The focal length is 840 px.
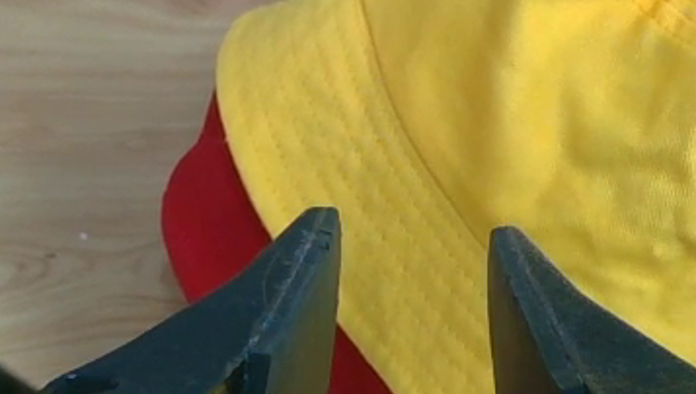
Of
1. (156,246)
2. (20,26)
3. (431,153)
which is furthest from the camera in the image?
(20,26)

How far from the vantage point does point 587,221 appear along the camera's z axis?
212 millimetres

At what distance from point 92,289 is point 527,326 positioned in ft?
1.043

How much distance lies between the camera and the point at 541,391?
0.269ft

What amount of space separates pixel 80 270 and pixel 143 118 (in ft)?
0.282

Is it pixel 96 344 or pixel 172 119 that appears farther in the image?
pixel 172 119

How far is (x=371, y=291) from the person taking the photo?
244 millimetres

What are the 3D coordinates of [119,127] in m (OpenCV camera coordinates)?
(-0.112, -0.035, 0.424)

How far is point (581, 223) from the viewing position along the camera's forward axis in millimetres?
213

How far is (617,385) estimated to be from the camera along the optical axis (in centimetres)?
7.7

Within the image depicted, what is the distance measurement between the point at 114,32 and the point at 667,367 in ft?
1.343

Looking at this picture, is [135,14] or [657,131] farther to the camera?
[135,14]

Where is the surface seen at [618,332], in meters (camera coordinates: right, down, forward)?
(0.030, 0.015, 0.094)

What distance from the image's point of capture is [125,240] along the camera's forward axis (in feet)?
1.308

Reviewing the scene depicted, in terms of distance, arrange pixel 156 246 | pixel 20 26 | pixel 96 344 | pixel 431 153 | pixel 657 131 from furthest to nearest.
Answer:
pixel 20 26 → pixel 156 246 → pixel 96 344 → pixel 431 153 → pixel 657 131

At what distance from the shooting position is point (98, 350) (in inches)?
14.68

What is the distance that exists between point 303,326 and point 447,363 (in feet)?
0.472

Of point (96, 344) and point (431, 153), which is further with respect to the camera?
point (96, 344)

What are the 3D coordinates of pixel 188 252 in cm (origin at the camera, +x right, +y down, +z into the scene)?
(-5.0, 1.7, 27.4)

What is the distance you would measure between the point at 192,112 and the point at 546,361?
37.5 centimetres

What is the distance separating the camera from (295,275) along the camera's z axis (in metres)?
0.113

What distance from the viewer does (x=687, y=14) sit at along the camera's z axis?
20.4cm

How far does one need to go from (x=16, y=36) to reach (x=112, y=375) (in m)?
0.389
